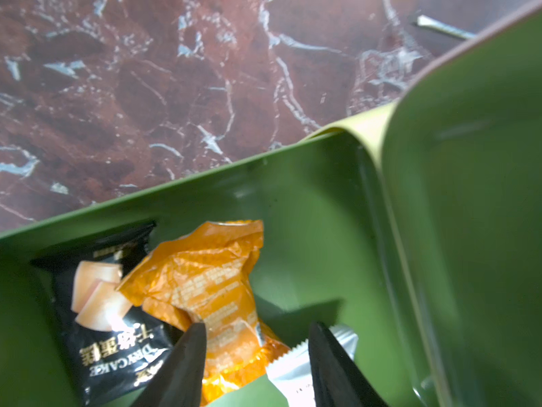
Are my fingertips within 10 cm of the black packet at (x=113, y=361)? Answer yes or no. yes
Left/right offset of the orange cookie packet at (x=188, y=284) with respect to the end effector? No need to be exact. About 3 cm to the left.
